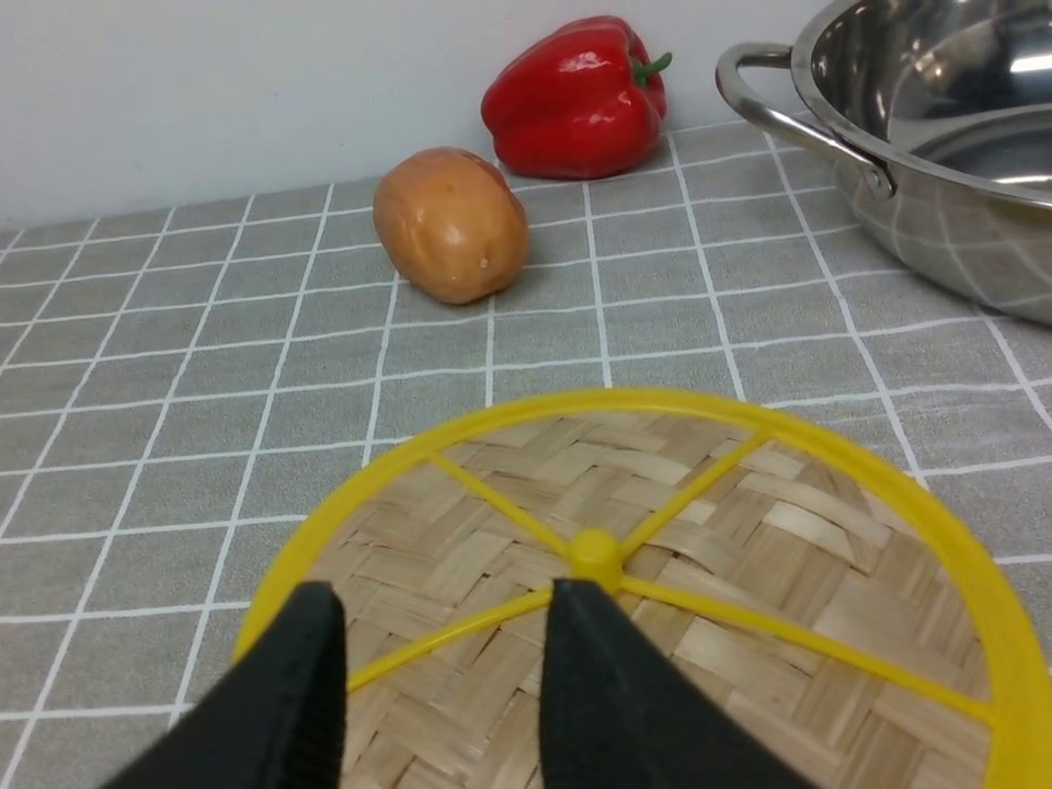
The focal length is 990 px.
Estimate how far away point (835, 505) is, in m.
0.298
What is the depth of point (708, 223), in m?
0.451
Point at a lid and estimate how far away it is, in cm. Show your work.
Location: (702, 570)
Endpoints: (258, 589), (1013, 589)
Size in pixels = 1013 - 258 = 755 px
Actual size ≈ 21.8 cm
Distance from the camera = focal length × actual size / size in pixels = 990 × 21.8 / 755 = 28.6 cm
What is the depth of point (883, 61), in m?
0.459
